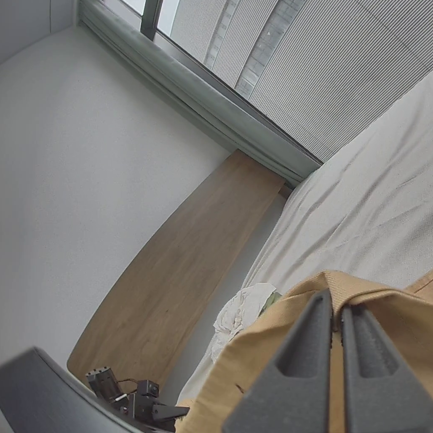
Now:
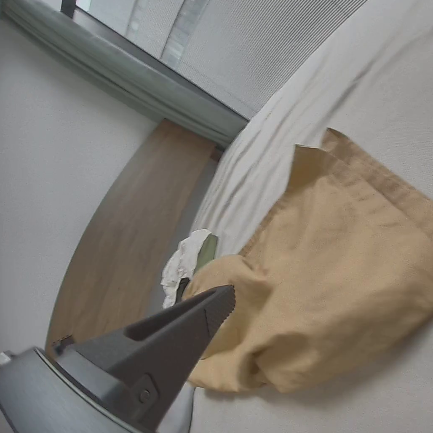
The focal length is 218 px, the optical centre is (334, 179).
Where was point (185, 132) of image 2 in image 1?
[256, 166]
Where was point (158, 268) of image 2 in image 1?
[210, 301]
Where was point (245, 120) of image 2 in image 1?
[318, 161]
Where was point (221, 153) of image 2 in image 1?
[290, 192]
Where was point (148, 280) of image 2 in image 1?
[198, 309]
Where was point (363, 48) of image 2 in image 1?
out of view
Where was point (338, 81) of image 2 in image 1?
out of view
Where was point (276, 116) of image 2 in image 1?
[360, 172]
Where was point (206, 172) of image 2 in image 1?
[273, 208]
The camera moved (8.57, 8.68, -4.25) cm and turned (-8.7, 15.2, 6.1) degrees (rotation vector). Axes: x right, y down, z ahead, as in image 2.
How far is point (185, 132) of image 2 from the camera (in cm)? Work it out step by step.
Same point in image 1: (256, 166)
Lens distortion: too large to triangulate
Depth by eye ≈ 117.0 cm
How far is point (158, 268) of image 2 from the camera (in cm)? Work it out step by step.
Same point in image 1: (210, 301)
Lens distortion: too large to triangulate
Depth by eye ≈ 76.0 cm
